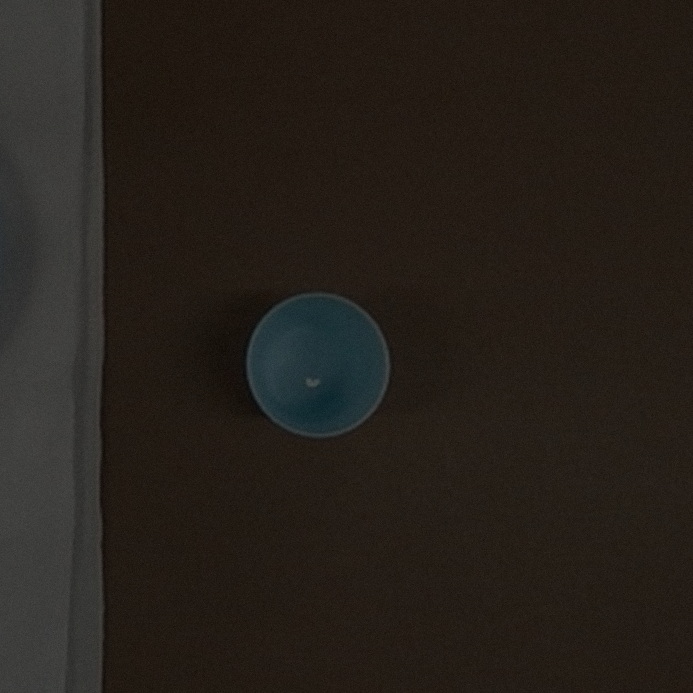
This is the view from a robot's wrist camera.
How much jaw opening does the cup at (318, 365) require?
Approx. 82 mm
